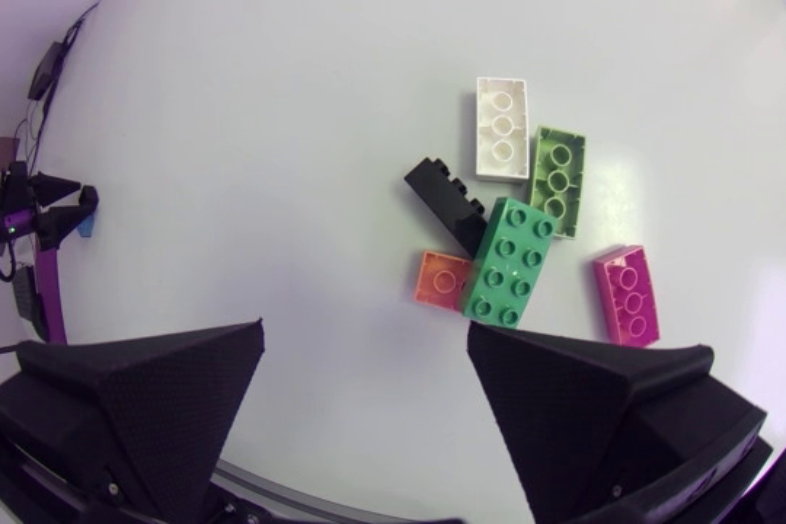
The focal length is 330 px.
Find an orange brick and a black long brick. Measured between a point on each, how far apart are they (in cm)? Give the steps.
Orange brick: pixel (443, 280), depth ≈ 19.0 cm
Black long brick: pixel (447, 204), depth ≈ 17.8 cm
Gap in the image plane ≈ 4.3 cm
Depth gap = 19.0 - 17.8 = 1.2 cm
Total distance = √(gap in the image plane² + depth gap²) = √(4.3² + 1.2²) = 4.5 cm
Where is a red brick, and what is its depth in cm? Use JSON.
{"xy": [628, 291], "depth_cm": 15.4}
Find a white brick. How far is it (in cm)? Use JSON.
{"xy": [502, 127], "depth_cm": 17.7}
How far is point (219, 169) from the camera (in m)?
0.271
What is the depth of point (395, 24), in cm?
21.5
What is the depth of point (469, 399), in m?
0.204
